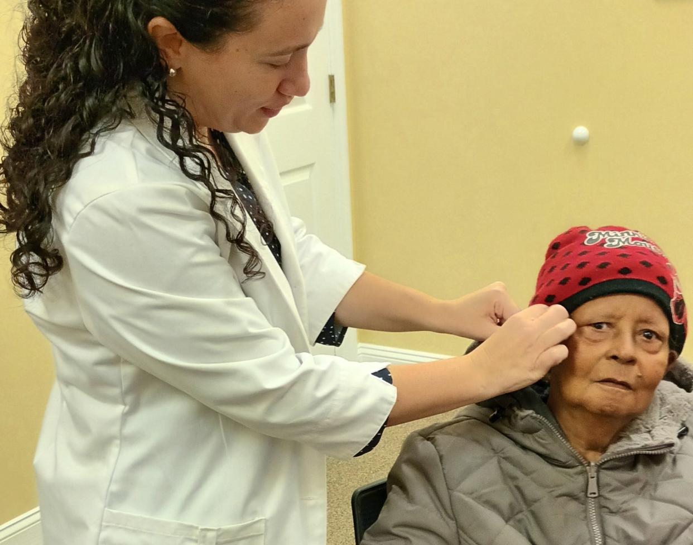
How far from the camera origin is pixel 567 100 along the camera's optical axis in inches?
97.2

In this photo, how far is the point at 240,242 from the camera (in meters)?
1.06

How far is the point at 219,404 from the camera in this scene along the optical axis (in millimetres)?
1039

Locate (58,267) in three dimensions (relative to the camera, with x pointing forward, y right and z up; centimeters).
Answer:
(102, -36, 1)

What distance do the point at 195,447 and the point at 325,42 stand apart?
1.93 m

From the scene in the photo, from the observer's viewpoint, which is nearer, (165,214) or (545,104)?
(165,214)

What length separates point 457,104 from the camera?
105 inches

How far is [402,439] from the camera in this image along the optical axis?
273 centimetres

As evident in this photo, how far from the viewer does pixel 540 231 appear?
264cm

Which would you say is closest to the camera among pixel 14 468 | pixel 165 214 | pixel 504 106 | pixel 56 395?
pixel 165 214

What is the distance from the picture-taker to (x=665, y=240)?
96.6 inches

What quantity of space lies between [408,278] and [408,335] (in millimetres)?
224

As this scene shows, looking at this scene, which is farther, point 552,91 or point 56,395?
point 552,91

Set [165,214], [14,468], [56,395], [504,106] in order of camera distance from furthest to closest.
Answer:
[504,106]
[14,468]
[56,395]
[165,214]

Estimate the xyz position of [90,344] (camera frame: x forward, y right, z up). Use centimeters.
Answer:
(107, -34, -9)

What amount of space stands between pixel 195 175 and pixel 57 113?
0.18m

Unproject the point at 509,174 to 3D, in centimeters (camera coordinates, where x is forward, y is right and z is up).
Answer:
(263, 52, 32)

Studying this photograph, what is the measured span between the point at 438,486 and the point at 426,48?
174 centimetres

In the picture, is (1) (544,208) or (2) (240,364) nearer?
(2) (240,364)

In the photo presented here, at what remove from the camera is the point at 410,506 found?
4.18 ft

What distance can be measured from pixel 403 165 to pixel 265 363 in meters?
1.90

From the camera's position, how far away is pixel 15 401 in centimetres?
213

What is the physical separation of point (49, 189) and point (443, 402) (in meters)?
0.59
